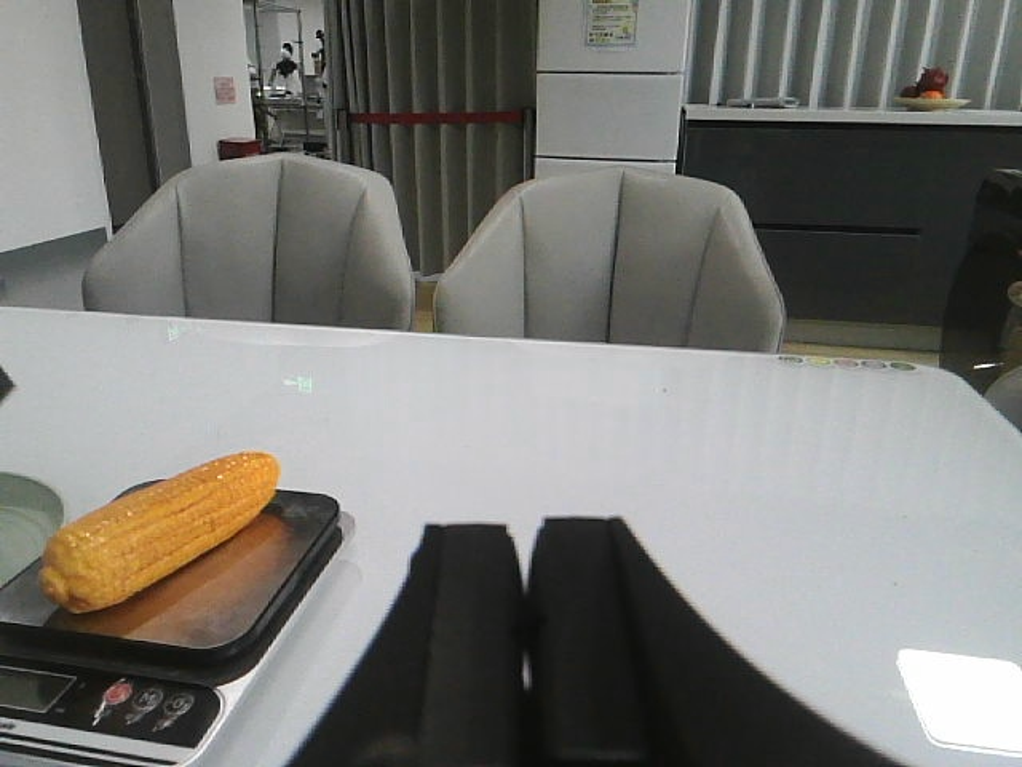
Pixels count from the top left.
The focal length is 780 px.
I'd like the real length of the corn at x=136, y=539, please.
Around 13.0 centimeters
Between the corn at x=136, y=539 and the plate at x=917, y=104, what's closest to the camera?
The corn
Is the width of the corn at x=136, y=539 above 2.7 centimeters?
Yes
